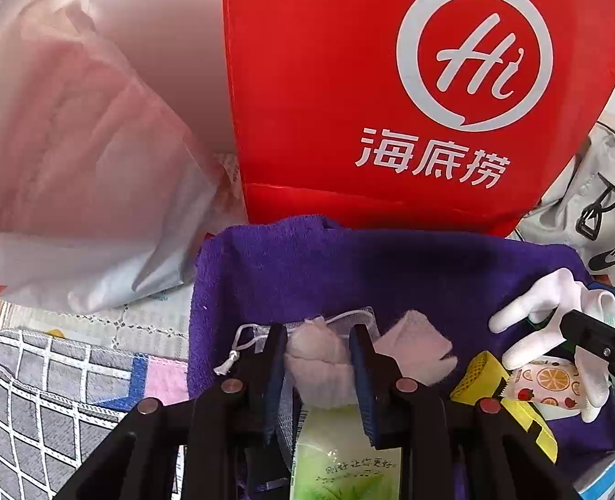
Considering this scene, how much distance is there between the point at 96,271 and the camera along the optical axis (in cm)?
12.0

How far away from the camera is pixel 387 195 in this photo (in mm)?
167

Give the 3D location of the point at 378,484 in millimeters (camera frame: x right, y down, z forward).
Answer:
(33, 110, 94)

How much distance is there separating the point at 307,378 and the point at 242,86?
135mm

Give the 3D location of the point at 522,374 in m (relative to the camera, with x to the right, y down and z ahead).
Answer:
(0.141, 0.081, 0.131)

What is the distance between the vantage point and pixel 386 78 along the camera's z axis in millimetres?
103

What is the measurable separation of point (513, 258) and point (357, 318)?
0.482 ft

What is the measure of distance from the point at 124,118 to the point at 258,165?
3.15 inches

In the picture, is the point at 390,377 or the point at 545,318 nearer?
the point at 390,377

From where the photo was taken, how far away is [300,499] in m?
0.09

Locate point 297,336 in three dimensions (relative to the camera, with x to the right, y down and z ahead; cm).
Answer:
(-0.5, 4.0, 12.5)

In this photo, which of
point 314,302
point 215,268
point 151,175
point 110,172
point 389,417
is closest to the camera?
point 389,417

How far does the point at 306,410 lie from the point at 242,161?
137 mm

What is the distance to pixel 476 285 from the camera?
0.19 metres

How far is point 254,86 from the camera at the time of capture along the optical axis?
11.1 cm

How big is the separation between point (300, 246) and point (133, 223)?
3.78 inches

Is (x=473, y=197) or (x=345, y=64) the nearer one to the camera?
(x=345, y=64)

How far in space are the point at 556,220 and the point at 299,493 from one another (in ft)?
0.99

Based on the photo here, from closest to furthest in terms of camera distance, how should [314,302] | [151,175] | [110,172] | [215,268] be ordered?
[110,172] < [151,175] < [215,268] < [314,302]

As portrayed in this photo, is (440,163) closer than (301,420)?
No

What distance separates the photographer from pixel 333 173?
0.511 ft

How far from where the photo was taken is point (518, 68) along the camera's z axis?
8.3 cm

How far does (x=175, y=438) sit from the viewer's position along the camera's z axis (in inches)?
2.41
